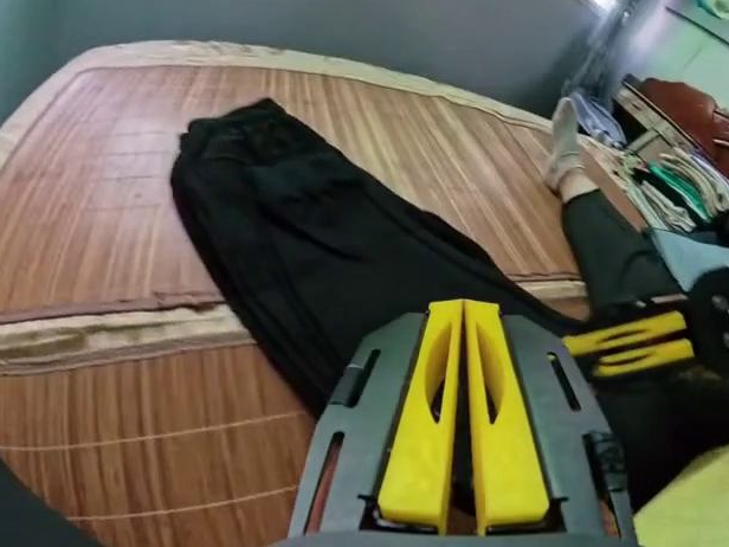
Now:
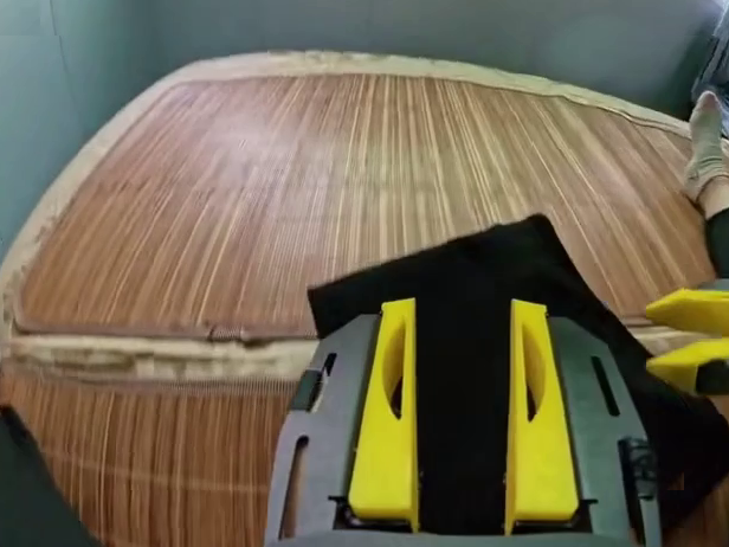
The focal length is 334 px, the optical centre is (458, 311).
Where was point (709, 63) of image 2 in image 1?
[580, 68]
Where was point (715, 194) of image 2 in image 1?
[571, 183]
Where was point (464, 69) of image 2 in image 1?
[355, 67]
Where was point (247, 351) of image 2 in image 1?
[198, 313]
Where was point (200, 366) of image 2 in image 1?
[155, 330]
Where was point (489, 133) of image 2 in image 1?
[379, 129]
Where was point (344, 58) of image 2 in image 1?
[244, 51]
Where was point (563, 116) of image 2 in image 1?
[442, 115]
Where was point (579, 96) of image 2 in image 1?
[457, 97]
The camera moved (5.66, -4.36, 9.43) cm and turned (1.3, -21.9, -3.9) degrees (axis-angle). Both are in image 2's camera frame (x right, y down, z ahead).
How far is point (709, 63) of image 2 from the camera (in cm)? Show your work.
Same point in image 1: (580, 68)
Lens distortion: too large to triangulate
Estimated depth ≈ 129.8 cm
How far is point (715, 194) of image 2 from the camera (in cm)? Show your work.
Same point in image 1: (571, 183)
Lens distortion: too large to triangulate
Estimated depth ≈ 58.0 cm
